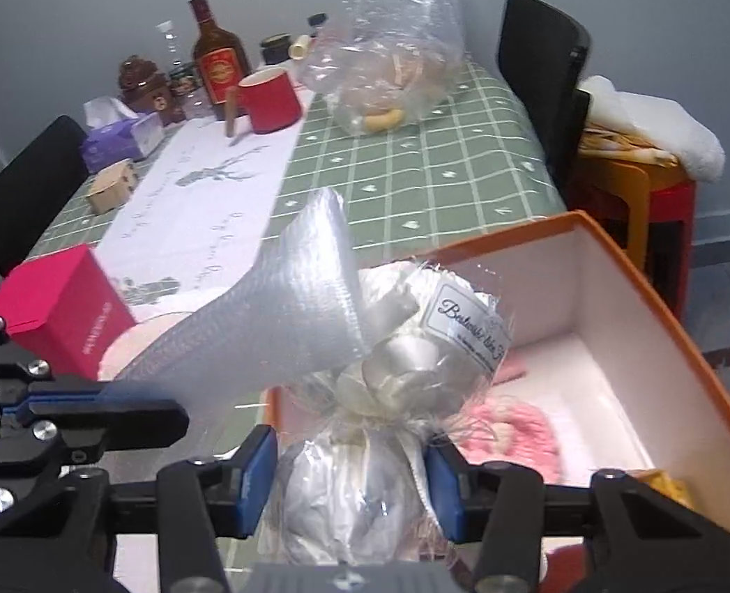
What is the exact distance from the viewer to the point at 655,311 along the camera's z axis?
25.3 centimetres

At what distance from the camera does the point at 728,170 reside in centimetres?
116.7

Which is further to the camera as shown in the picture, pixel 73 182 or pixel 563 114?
pixel 73 182

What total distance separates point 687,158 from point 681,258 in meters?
0.245

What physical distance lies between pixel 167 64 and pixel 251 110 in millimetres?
391

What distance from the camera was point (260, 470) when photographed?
11.3cm

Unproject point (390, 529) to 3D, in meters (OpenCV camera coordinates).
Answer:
(0.006, 0.055, 0.114)

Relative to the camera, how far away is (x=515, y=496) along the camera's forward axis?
0.085m

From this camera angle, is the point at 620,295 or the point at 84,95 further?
the point at 84,95

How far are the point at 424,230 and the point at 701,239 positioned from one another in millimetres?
1228

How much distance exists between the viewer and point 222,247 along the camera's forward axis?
61.2 centimetres

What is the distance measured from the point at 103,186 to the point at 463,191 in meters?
0.592

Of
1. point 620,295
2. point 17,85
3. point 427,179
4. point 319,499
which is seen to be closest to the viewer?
point 319,499

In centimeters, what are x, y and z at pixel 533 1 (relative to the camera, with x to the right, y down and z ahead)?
(28.1, -49.4, 74.0)

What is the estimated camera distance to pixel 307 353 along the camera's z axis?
128 mm

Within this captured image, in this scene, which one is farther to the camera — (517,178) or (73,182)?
(73,182)

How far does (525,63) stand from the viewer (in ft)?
2.407

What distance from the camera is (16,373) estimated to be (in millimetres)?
136

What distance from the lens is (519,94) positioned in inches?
30.29

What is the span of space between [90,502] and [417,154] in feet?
2.102

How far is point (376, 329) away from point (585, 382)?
281 mm

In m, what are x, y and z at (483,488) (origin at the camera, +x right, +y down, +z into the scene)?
(0.024, 0.039, 0.099)

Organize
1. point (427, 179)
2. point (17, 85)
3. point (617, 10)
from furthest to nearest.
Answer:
point (17, 85)
point (617, 10)
point (427, 179)
